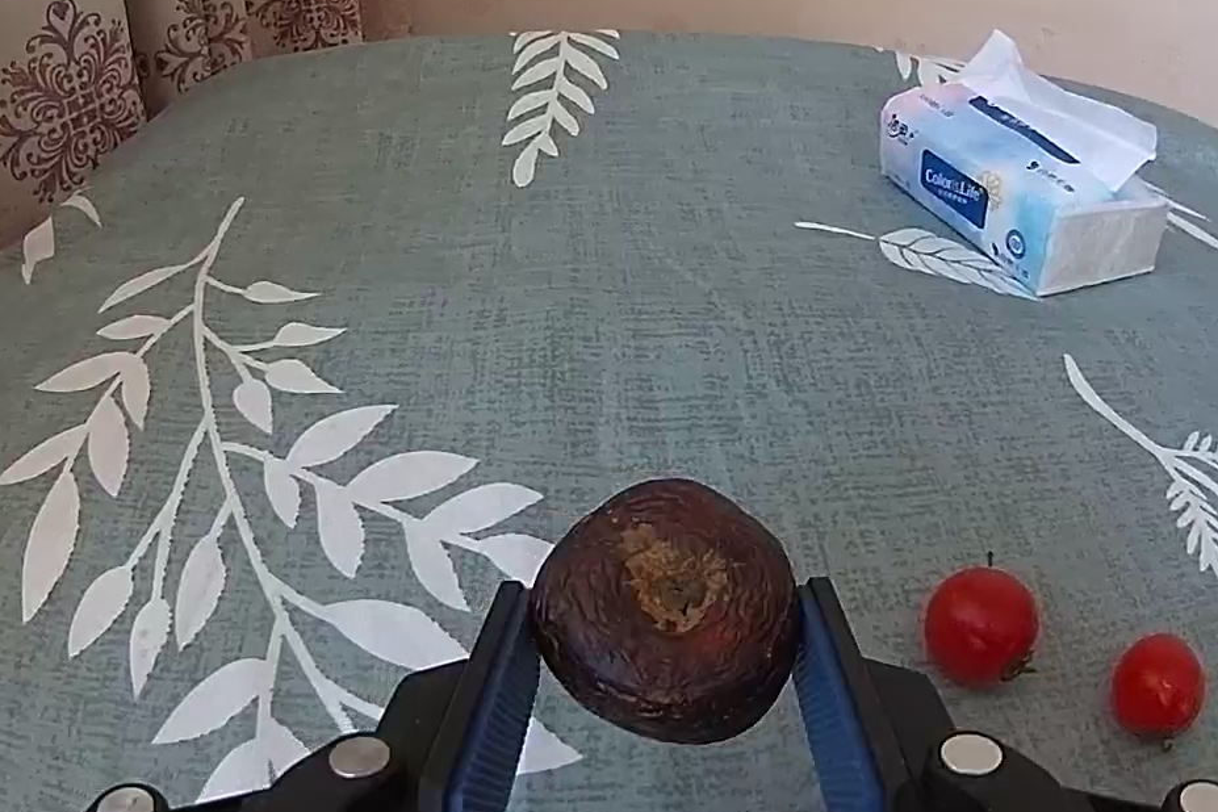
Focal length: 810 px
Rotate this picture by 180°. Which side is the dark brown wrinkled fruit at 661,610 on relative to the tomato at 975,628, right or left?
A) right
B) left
A)
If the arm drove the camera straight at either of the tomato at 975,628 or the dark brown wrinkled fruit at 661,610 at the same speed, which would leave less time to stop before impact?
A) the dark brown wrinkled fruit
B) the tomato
A)
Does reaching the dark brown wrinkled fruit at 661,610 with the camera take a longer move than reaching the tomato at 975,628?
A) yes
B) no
B)
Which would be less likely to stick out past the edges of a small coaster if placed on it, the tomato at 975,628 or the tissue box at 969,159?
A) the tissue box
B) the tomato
B)
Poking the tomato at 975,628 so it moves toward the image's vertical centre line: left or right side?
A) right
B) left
A)
